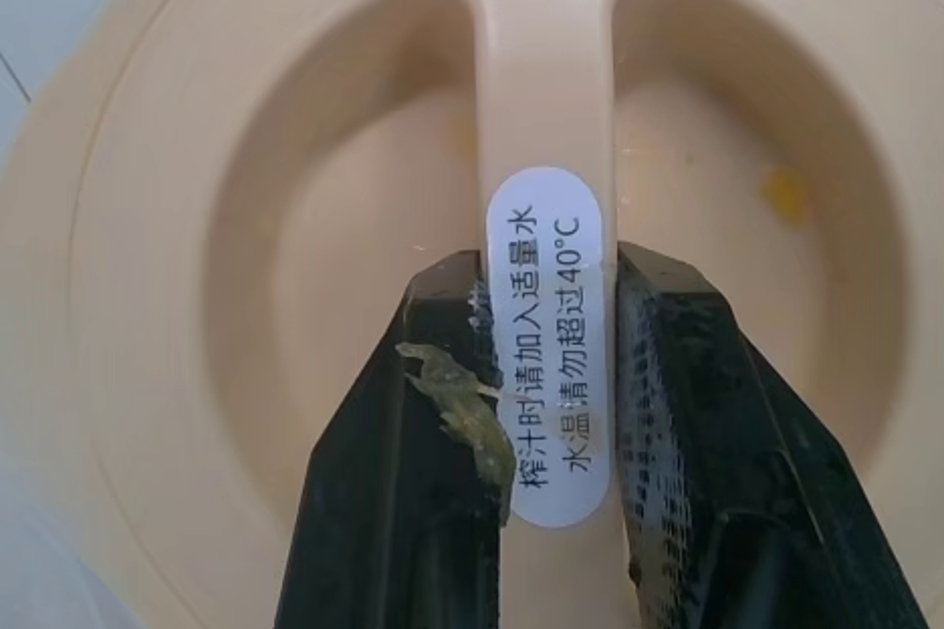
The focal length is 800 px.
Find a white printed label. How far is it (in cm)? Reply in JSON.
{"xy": [541, 216], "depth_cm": 9.2}
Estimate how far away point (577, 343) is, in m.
0.091
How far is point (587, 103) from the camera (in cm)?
9.5
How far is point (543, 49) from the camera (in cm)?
9.8
